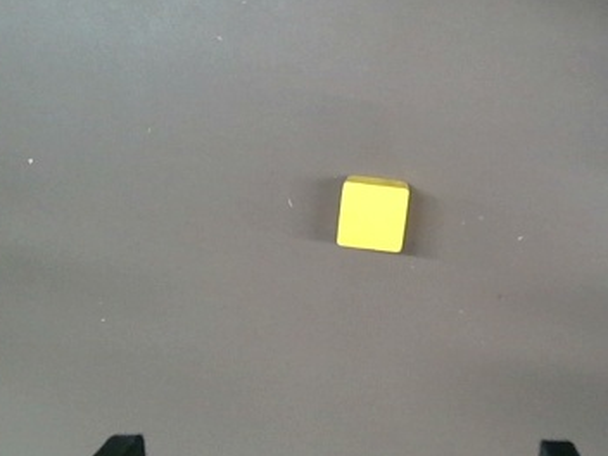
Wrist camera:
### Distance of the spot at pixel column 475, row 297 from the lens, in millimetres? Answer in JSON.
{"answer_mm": 552}

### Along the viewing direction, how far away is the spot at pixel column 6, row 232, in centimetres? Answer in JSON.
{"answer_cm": 61.0}

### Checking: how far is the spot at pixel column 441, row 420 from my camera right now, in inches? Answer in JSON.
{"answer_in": 22.7}

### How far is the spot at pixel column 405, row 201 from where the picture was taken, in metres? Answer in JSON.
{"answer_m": 0.502}

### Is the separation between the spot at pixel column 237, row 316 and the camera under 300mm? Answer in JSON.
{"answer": false}

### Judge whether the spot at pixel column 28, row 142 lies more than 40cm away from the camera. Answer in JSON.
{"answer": true}

